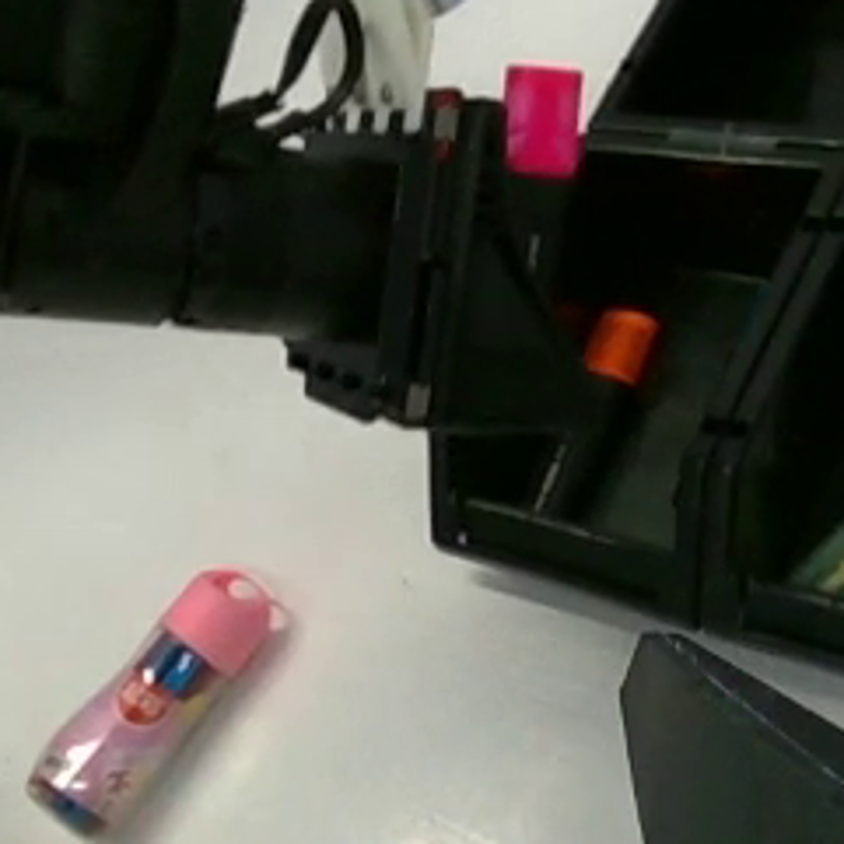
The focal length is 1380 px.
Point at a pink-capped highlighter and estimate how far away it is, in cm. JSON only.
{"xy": [96, 765], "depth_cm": 58.8}
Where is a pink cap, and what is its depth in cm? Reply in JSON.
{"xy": [222, 614], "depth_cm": 60.4}
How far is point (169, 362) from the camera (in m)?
0.755
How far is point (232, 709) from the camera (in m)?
0.615
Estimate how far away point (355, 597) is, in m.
0.612
